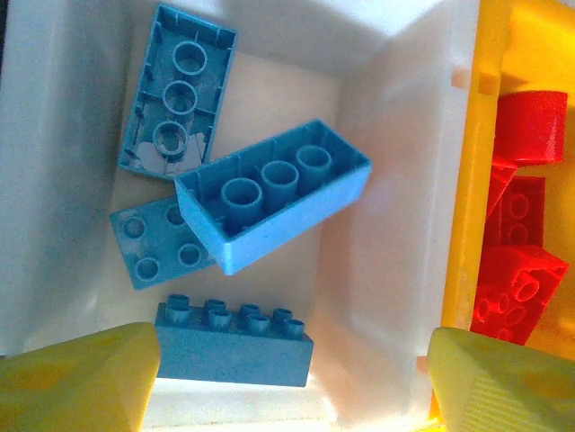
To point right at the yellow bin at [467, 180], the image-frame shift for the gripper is up.
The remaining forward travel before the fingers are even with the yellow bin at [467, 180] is 3.3cm.
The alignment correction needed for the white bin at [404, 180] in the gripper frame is 3.8cm right and 3.0cm up.
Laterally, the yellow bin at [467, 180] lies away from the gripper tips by 5.3cm right.
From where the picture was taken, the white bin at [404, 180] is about 11.8cm away.
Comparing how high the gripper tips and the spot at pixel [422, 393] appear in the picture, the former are higher.
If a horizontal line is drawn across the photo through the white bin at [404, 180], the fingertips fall below it.
